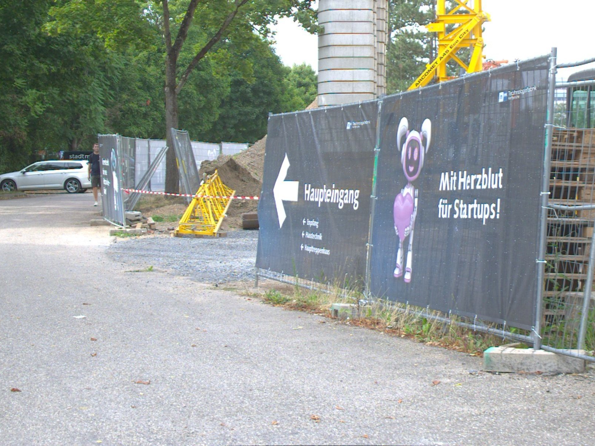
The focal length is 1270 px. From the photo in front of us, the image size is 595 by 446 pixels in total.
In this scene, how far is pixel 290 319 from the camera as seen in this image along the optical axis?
470 inches

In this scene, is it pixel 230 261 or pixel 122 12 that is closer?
pixel 230 261

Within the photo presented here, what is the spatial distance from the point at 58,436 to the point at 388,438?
5.76 ft

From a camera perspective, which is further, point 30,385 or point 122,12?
point 122,12

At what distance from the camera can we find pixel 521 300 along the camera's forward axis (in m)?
8.41

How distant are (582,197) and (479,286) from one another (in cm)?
167

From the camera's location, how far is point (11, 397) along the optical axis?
7.89m

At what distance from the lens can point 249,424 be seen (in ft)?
23.1

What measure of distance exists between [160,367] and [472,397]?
2.43 meters

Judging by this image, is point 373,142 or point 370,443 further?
point 373,142

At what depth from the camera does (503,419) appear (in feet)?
23.0

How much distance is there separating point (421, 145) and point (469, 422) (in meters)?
3.92

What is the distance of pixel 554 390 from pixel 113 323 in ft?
16.6

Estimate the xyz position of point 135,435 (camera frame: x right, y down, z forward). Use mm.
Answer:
(-860, 1124, 6798)

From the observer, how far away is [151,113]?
259 ft

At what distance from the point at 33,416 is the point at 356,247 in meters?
5.16

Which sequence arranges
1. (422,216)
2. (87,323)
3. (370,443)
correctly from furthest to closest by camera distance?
(87,323), (422,216), (370,443)

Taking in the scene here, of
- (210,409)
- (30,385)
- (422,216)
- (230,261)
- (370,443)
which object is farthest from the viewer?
(230,261)

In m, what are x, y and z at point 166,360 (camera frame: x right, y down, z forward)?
(-0.96, 1.01, 9.40)

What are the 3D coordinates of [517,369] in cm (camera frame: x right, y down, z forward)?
(137, 91, 793)

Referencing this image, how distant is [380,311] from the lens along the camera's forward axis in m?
11.1

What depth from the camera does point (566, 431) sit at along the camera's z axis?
6.65m

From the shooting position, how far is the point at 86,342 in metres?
10.4
